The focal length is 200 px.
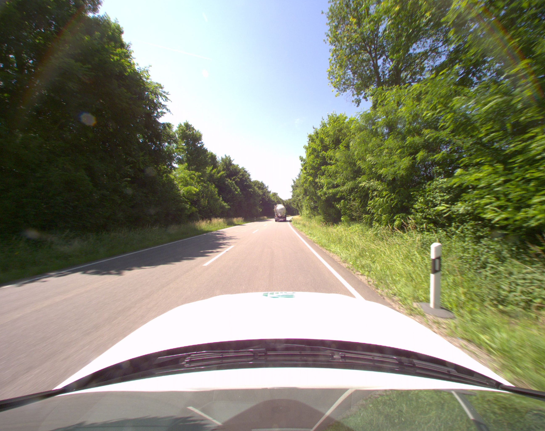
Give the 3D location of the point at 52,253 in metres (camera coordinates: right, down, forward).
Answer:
(-7.82, 1.33, 7.41)

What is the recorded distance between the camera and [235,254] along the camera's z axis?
8.06 m

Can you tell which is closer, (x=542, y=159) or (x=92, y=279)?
(x=542, y=159)

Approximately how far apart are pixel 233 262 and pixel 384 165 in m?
7.92

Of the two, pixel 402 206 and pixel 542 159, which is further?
pixel 402 206

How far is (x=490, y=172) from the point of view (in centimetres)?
539

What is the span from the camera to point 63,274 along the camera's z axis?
5.62 metres

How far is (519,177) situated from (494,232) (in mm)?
2077

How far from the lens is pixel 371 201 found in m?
10.4

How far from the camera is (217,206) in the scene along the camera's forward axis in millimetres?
33406

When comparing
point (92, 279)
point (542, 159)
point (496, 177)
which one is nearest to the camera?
point (542, 159)

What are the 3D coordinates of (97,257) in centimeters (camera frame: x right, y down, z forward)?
(-651, 155, 775)

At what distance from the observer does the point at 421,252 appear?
6400 mm

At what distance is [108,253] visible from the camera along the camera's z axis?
8.48m

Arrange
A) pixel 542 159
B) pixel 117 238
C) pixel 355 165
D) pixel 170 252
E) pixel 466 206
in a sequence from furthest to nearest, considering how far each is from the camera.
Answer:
1. pixel 355 165
2. pixel 117 238
3. pixel 170 252
4. pixel 466 206
5. pixel 542 159

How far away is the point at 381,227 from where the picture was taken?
9.90 metres

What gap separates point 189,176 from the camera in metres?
28.2

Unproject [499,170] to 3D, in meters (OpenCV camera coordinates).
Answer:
(4.88, -0.95, 4.29)

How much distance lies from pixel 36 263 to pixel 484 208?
13543mm

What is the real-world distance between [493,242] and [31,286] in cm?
1156

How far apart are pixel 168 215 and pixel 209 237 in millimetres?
9044

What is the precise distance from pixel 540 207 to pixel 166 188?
23449 millimetres

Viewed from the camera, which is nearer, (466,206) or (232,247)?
(466,206)
